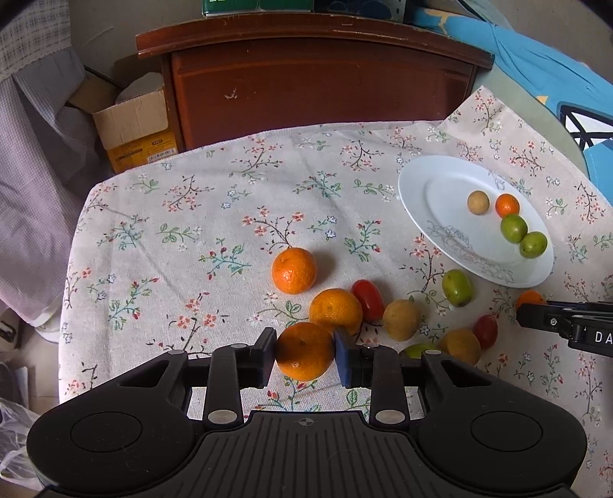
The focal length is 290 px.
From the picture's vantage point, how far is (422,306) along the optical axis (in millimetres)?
212

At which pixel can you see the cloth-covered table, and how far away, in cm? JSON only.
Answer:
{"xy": [172, 214], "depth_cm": 25.9}

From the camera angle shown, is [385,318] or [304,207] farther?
[304,207]

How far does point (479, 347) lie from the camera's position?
6.64 inches

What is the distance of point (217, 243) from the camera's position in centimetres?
24.0

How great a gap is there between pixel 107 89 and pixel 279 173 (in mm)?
506

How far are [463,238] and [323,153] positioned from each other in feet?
0.609

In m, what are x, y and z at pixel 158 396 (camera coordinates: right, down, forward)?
(-0.040, 0.035, 0.063)

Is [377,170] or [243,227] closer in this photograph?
[243,227]

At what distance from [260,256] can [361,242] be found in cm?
8.9

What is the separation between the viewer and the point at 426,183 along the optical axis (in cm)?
30.0

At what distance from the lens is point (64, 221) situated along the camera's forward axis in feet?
1.103

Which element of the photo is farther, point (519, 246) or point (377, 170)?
point (377, 170)

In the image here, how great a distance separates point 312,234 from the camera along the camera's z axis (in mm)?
248

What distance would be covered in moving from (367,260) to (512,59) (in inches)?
16.04

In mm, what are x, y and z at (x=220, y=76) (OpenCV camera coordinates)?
(-97, -209, 257)

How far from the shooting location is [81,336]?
169 mm

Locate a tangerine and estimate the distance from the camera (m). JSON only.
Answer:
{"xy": [305, 351], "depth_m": 0.137}

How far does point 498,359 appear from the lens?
0.595ft
